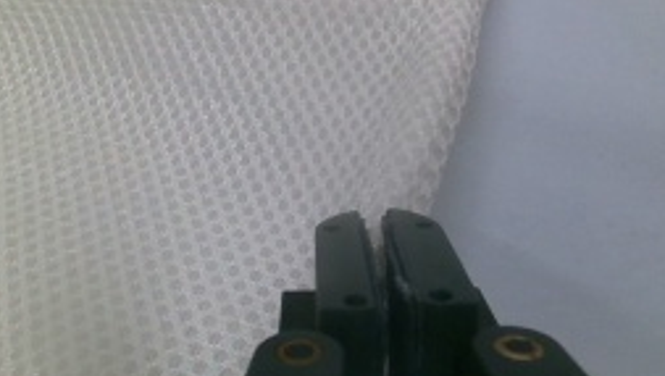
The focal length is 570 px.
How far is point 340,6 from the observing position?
162 mm

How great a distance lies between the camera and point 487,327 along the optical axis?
7.1cm

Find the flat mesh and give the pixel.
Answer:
(93, 174)

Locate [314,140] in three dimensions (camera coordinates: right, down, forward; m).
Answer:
(-0.004, -0.011, 0.132)

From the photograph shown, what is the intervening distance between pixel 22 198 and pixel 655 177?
0.485 feet

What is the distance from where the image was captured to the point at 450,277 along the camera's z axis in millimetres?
78

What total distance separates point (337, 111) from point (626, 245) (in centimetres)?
7.1

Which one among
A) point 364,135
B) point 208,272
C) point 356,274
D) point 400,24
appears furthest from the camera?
point 400,24

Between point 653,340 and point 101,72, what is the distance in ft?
0.499

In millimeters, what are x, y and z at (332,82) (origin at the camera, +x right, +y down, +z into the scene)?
(0, -26, 144)

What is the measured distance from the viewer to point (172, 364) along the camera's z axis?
9.6 centimetres

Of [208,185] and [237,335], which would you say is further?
[208,185]

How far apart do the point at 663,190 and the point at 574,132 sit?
0.96 inches

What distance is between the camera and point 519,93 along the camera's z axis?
0.502 ft

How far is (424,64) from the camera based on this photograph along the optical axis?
0.142m

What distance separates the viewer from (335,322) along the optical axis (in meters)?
0.073

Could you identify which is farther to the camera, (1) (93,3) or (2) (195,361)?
(1) (93,3)

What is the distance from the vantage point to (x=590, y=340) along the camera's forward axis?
11.5cm
